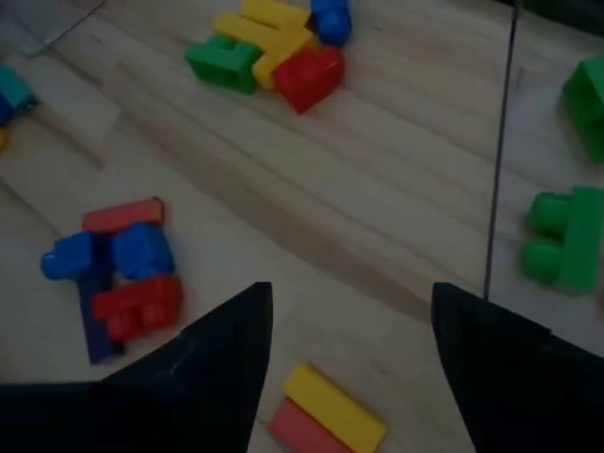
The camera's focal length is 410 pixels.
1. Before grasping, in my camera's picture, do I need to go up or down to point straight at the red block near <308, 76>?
up
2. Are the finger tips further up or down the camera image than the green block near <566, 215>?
down
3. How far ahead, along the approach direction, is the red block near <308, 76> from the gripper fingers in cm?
26.4 centimeters
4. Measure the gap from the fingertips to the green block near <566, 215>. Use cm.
21.3 centimeters
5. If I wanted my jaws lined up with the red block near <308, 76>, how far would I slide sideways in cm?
1.8 centimeters left
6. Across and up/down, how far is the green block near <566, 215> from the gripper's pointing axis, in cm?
14.8 centimeters right, then 2.7 centimeters down
